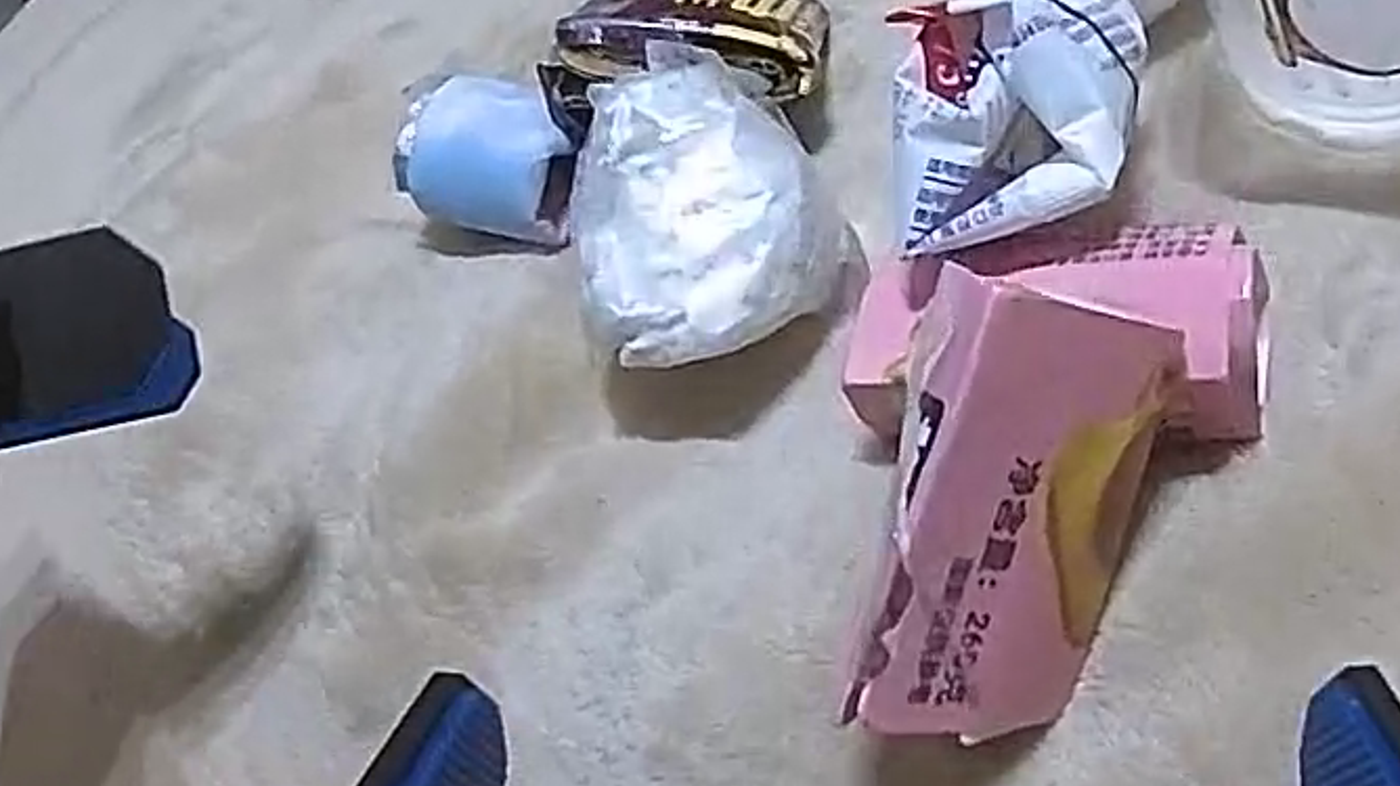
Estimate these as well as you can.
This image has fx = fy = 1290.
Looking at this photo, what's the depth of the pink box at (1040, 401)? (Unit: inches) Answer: 6.4 in
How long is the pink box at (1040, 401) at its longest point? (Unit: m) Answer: 0.061 m
